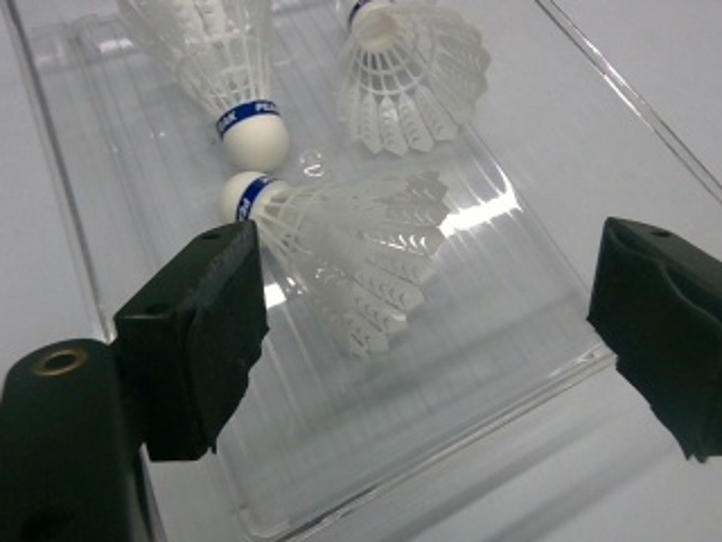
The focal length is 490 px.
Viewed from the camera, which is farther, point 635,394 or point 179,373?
point 635,394

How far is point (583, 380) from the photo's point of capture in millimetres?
180

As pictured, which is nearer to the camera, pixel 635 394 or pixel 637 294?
pixel 637 294

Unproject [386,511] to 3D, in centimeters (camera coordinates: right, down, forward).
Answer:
(0.9, 7.9, 16.0)

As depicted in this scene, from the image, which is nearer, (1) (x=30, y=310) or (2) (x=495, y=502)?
(2) (x=495, y=502)

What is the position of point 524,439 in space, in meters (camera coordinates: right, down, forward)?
(0.059, 0.060, 0.170)

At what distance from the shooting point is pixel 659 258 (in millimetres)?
84

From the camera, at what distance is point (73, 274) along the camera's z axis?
19.1cm

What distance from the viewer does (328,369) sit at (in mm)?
178

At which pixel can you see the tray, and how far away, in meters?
(549,339), 0.186 meters

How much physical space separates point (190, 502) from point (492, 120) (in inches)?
8.00

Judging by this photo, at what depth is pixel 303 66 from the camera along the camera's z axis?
0.241m

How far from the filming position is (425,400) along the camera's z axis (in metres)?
0.175

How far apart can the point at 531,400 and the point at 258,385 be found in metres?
0.099

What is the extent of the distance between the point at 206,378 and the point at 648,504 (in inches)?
6.38

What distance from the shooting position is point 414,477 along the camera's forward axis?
16.4cm

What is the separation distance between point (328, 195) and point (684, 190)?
178 mm

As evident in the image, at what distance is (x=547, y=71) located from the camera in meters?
0.251
